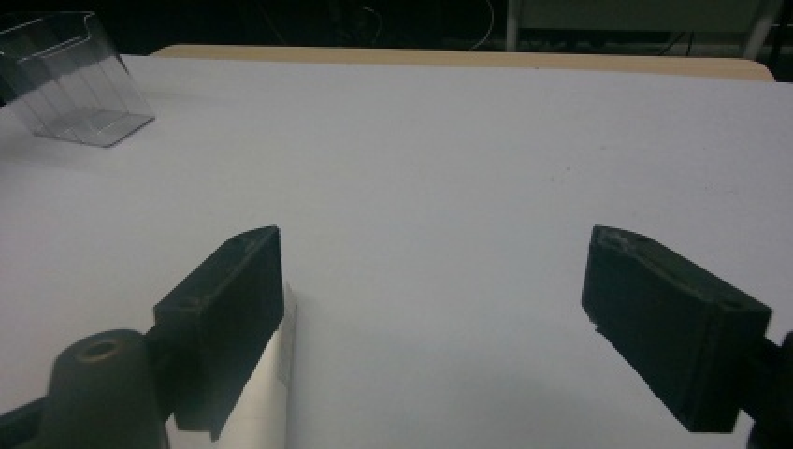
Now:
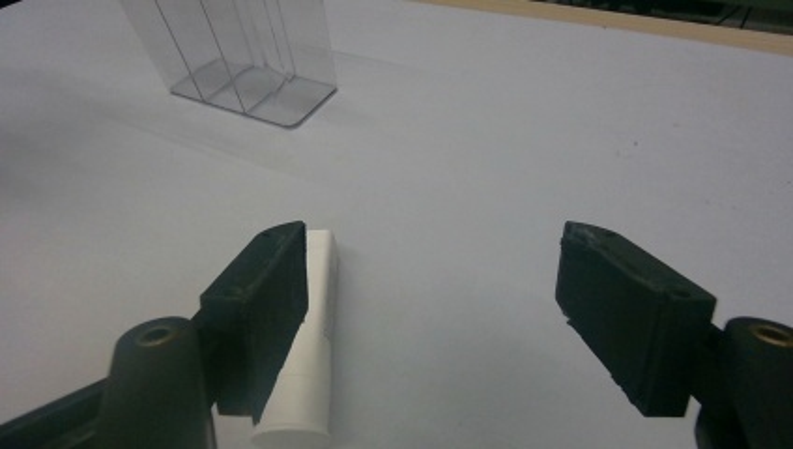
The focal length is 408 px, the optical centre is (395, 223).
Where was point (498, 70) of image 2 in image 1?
[442, 116]
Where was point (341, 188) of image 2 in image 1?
[299, 239]
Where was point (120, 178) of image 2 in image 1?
[93, 254]
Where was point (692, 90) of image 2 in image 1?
[617, 115]
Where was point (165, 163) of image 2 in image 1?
[136, 235]
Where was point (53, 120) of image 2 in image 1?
[31, 207]
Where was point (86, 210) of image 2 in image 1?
[60, 287]
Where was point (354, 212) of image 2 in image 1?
[311, 261]
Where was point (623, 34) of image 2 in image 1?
[554, 72]
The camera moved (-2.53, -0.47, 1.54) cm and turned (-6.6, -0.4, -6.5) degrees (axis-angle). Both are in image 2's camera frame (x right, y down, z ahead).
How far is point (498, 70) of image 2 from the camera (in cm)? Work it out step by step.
Same point in image 1: (442, 116)
Lens distortion: small
With the camera's turn undone = (442, 116) rotated by (6.6, 0.4, 6.5) degrees = (462, 70)
Disparity in x = 462 - 498 = -36 px
Pixels from centre = 462 - 395 = 67 px
Depth = (focal length · move right - pixels from centre · move ahead) / disparity = (408 · (-2.53) - 67 · 1.54) / (-36) = (-1032.24 - 103.18) / (-36) = -1135.42 / (-36) = 31.5 cm
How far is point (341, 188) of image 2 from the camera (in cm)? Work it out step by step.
Same point in image 1: (299, 239)
Lens distortion: small
With the camera's turn undone = (299, 239) rotated by (6.6, 0.4, 6.5) degrees = (303, 181)
Disparity in x = 303 - 341 = -38 px
Pixels from centre = 303 - 395 = -92 px
Depth = (focal length · move right - pixels from centre · move ahead) / disparity = (408 · (-2.53) - (-92) · 1.54) / (-38) = (-1032.24 - (-141.68)) / (-38) = -890.56 / (-38) = 23.4 cm
